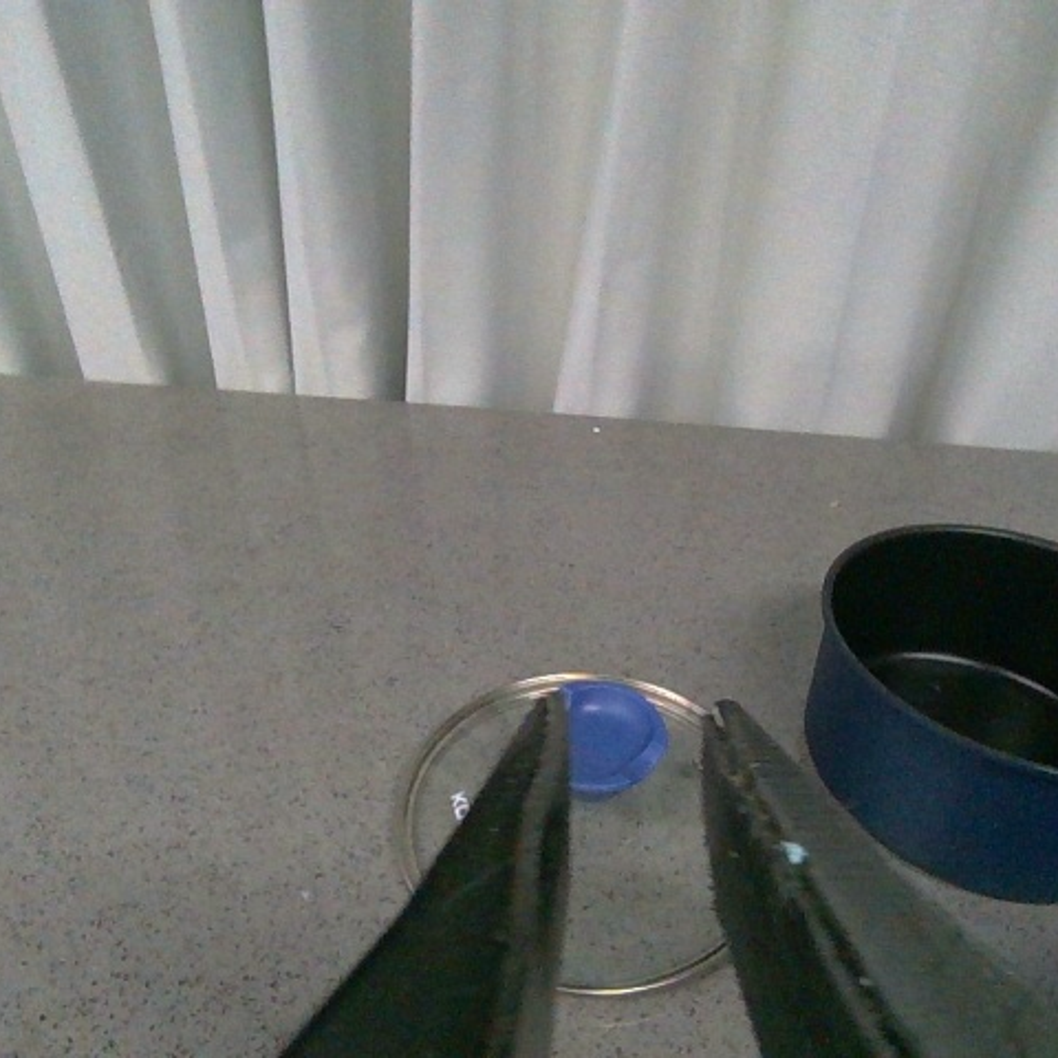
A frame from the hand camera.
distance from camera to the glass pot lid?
349 millimetres.

